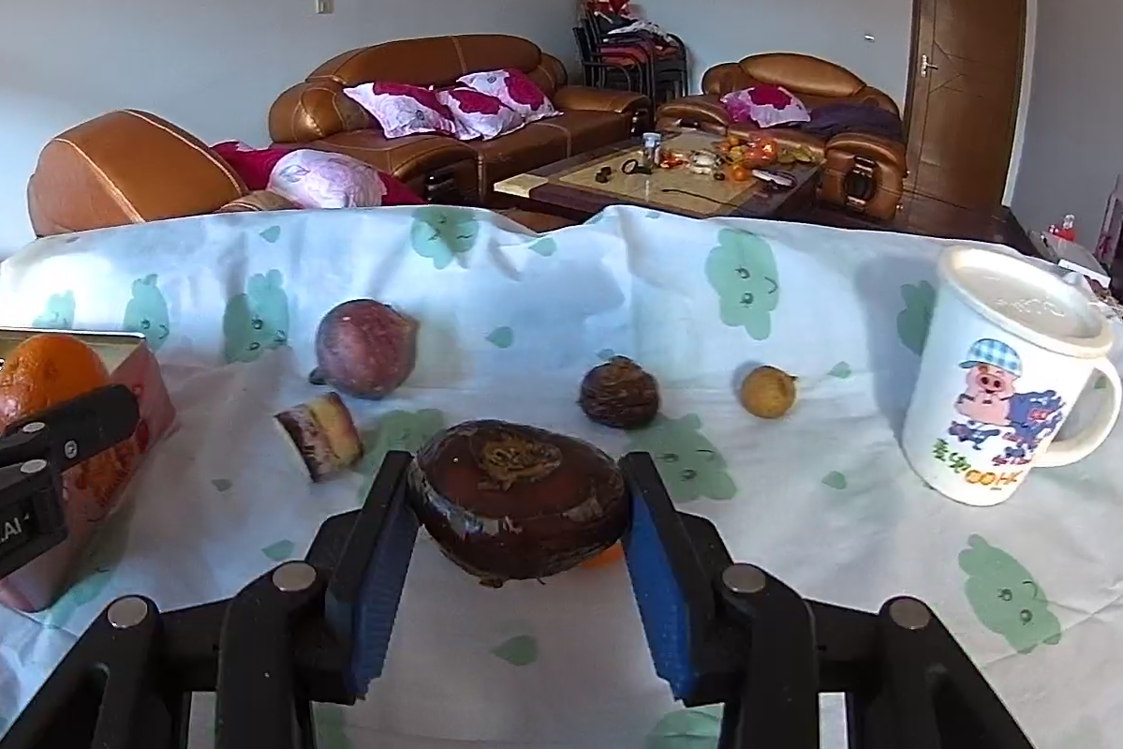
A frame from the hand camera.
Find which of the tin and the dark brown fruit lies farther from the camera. tin
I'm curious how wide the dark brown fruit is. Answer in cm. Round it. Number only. 4
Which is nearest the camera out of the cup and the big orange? big orange
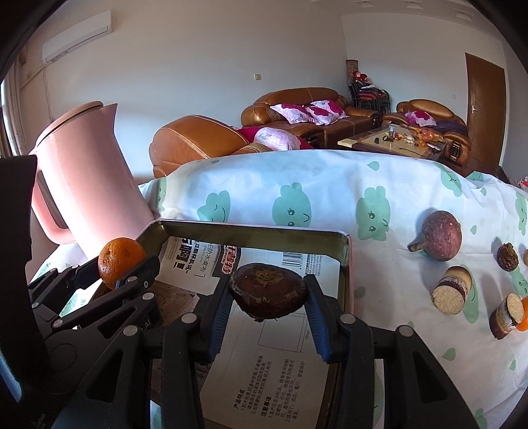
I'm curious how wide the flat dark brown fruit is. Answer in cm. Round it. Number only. 4
